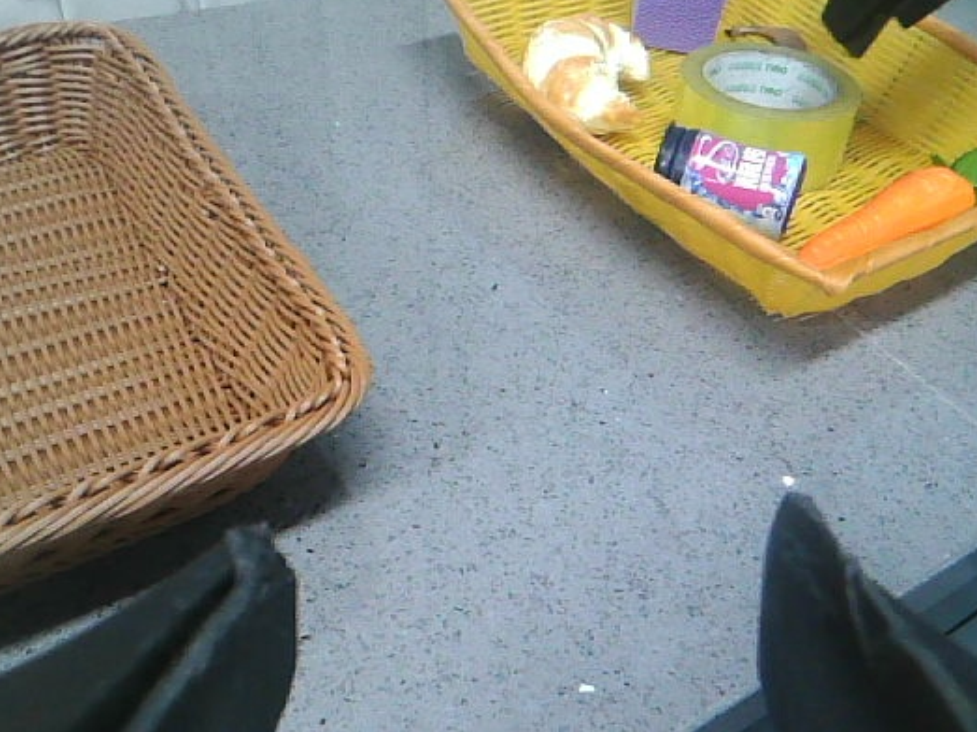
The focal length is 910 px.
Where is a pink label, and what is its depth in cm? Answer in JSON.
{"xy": [731, 172], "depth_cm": 49.3}
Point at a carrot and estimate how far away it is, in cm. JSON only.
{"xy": [895, 211], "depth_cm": 49.3}
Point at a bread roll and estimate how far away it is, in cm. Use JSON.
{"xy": [585, 73], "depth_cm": 55.7}
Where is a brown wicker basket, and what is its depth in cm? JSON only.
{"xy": [83, 307], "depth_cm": 42.4}
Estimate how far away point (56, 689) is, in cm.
7.4
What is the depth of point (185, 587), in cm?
9.2
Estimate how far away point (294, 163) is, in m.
0.552
